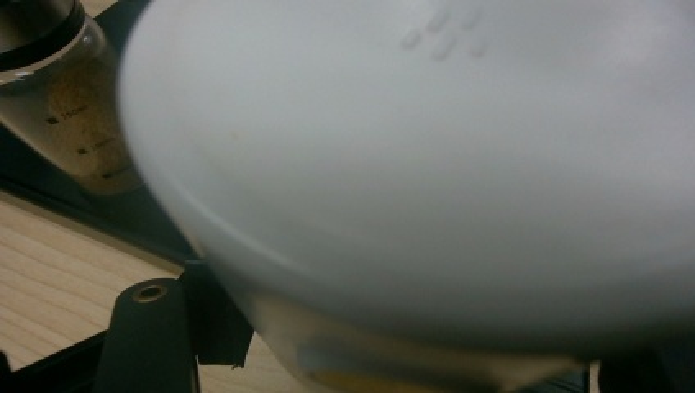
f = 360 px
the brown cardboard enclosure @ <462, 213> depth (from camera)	no brown cardboard enclosure in this image
closer to camera (the surface at <28, 79> vs the surface at <68, 290>)	the surface at <28, 79>
